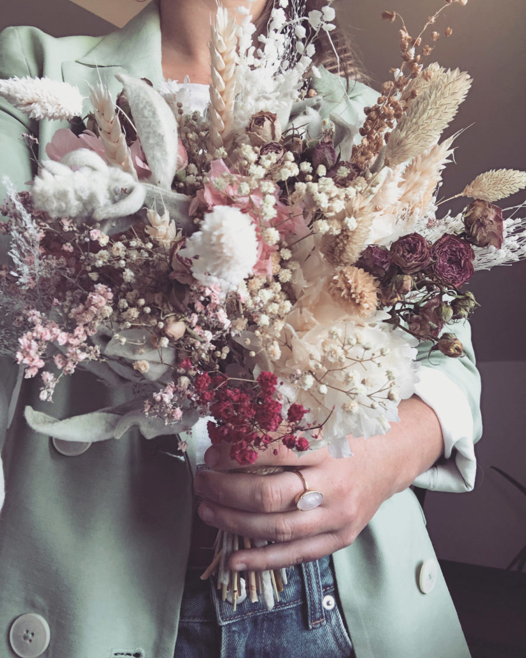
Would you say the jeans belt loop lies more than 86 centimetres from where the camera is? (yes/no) No.
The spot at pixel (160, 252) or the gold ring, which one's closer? The spot at pixel (160, 252).
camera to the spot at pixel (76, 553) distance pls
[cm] 50.1 centimetres.
